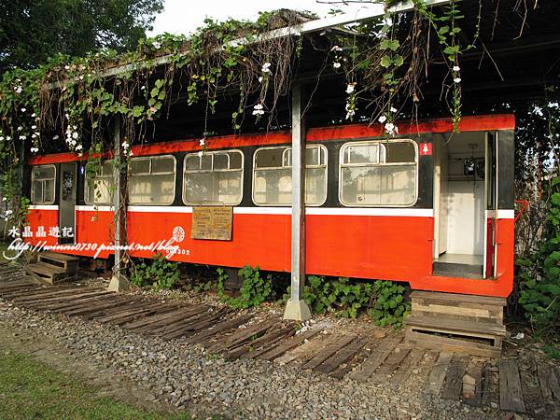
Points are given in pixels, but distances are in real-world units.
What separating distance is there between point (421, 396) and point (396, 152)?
119 inches

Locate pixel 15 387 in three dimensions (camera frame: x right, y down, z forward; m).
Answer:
(-2.26, 1.52, 3.58)

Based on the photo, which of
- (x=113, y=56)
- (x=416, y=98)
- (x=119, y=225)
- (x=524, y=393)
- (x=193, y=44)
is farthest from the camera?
(x=119, y=225)

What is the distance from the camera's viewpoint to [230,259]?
6.75 meters

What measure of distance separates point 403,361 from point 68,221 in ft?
27.6

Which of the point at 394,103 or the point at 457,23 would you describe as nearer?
the point at 457,23

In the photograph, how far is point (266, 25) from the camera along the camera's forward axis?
194 inches

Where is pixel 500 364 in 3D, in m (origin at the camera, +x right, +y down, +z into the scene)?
(2.23, 1.56, 4.22)

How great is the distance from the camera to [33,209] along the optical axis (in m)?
9.82

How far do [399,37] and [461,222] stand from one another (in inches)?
121

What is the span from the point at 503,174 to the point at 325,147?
2.27 m

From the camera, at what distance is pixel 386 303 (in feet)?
18.1

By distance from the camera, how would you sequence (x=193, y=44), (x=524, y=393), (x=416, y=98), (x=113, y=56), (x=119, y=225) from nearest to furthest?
(x=524, y=393) < (x=416, y=98) < (x=193, y=44) < (x=113, y=56) < (x=119, y=225)

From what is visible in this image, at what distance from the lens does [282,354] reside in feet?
15.1

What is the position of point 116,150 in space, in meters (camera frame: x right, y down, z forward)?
(-2.99, -1.08, 7.65)

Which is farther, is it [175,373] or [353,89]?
[353,89]

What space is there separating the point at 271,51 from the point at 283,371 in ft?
11.7

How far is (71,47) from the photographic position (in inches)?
619

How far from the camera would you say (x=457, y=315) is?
4.68 m

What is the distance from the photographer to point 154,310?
6359 mm

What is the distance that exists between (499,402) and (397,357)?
1.16 metres

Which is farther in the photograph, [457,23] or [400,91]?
[400,91]

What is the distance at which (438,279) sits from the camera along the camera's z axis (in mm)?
5074
